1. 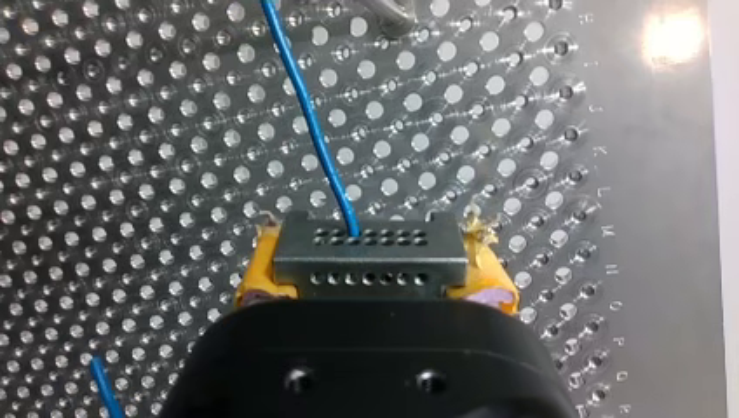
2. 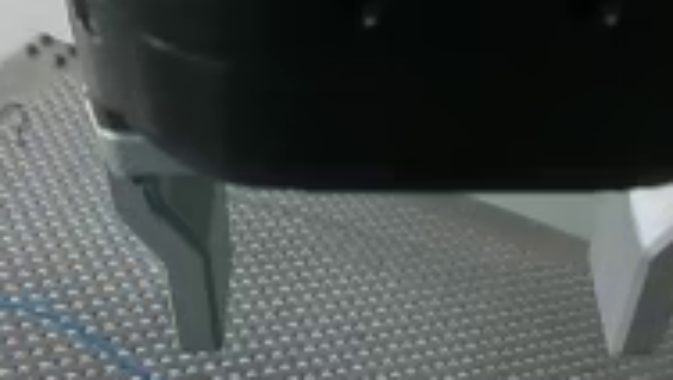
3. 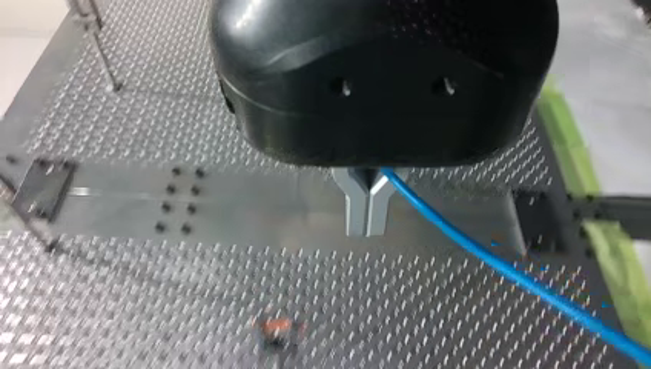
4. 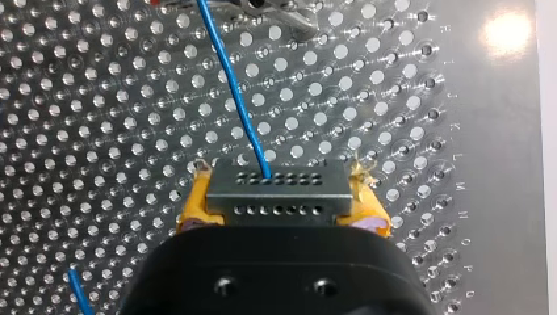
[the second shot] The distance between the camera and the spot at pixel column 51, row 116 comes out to 101 cm.
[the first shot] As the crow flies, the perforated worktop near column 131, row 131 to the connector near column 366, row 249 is 23 cm.
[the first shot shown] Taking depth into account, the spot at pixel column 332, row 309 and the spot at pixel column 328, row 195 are 20 cm apart.
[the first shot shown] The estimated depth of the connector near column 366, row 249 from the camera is 12 cm.
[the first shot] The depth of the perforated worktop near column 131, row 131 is 30 cm.
